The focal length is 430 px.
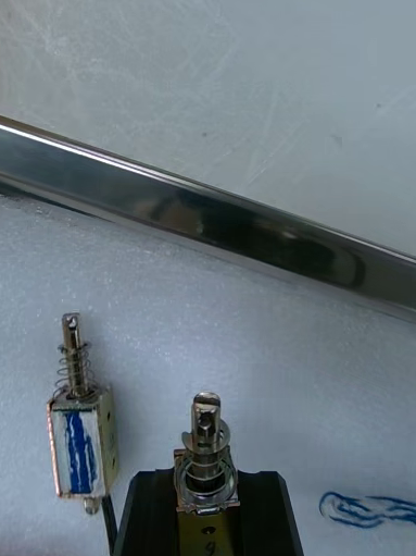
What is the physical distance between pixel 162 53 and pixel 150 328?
0.08 m

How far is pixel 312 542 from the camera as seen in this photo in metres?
0.15

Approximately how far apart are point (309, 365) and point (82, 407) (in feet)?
0.22

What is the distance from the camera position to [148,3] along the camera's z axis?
0.11 metres

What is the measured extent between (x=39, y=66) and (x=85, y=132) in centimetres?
2.0

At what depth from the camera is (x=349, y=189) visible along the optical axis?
0.398 ft

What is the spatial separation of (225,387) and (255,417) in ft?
0.05

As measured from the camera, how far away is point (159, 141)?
119 millimetres

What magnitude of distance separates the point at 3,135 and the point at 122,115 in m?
0.04

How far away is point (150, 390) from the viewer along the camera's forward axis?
0.13 meters

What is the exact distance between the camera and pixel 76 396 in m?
0.12

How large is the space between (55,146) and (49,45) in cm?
4.2

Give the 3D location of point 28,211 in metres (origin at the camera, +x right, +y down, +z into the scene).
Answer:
(-0.051, -0.019, 0.121)

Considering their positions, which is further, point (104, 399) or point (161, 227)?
point (104, 399)

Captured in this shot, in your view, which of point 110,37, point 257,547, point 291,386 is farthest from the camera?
point 291,386

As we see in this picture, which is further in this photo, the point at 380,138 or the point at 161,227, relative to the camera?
the point at 380,138

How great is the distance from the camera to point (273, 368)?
0.13m

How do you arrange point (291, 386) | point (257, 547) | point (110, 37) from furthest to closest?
1. point (291, 386)
2. point (110, 37)
3. point (257, 547)

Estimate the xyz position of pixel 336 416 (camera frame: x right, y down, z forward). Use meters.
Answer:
(0.041, 0.044, 0.135)

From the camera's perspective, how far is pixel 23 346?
0.426 feet

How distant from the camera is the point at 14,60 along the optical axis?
11.4cm

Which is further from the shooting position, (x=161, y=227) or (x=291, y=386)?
(x=291, y=386)

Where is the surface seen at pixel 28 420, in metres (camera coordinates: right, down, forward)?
(-0.057, 0.046, 0.135)
